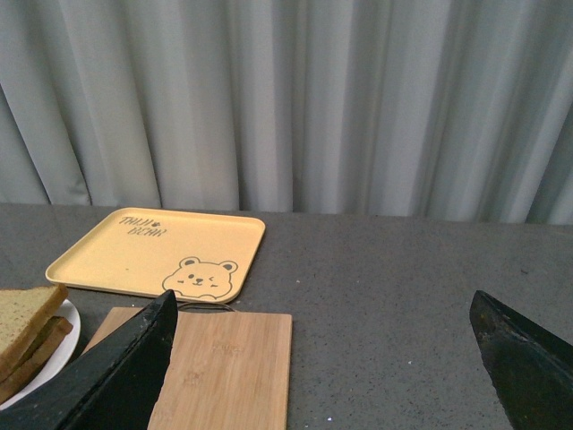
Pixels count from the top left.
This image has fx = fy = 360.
The camera is separated from the surface at <293, 307> by 48.9 cm.
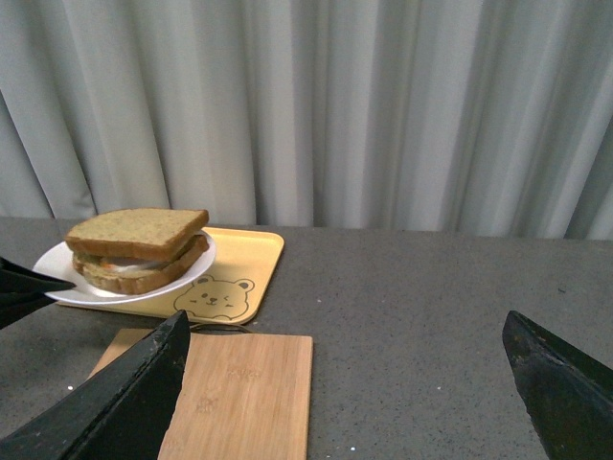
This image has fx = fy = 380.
The camera is separated from the surface at <309, 352> by 43.5 cm.
